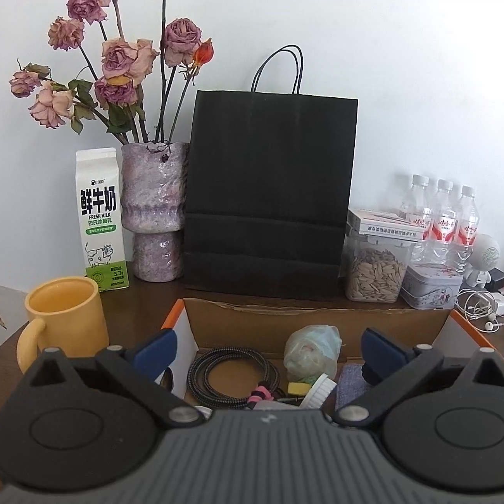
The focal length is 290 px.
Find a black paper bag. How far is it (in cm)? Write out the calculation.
Pixel: (272, 160)
Endpoints: (188, 168), (350, 184)
Apparent size = sqrt((350 - 188)^2 + (184 - 168)^2) = 163 px
Actual size: about 24.5 cm
Depth = focal length * actual size / apparent size = 290 * 24.5 / 163 = 43.6 cm
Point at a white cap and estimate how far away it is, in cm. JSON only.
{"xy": [324, 385], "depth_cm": 22.6}
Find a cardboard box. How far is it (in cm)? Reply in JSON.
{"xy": [203, 324], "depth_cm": 30.2}
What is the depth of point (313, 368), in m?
0.25
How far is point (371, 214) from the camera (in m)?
0.45
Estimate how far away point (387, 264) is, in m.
0.45
